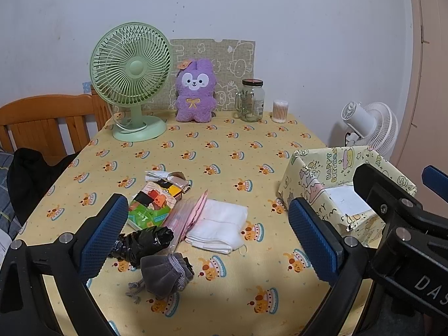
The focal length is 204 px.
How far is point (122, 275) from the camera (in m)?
0.204
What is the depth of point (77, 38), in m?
0.612
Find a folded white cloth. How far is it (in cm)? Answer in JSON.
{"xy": [218, 224], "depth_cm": 26.5}
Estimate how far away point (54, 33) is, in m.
0.582
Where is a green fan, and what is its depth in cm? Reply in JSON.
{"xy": [131, 80], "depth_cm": 44.7}
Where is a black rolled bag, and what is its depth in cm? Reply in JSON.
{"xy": [142, 241], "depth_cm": 21.5}
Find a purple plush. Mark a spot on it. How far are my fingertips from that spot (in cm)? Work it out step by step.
Where the fingertips would meet: pixel (206, 191), depth ~ 13.1 cm
Purple plush: pixel (195, 95), depth ~ 65.8 cm
Forward = object depth - fingertip depth = 65.8 - 13.1 = 52.7 cm
Right of the fingertips ~ -3.9 cm
Down from the fingertips ~ -17.9 cm
Distance = sqrt(forward**2 + right**2 + down**2) = sqrt(52.7**2 + (-3.9)**2 + (-17.9)**2) = 55.8 cm
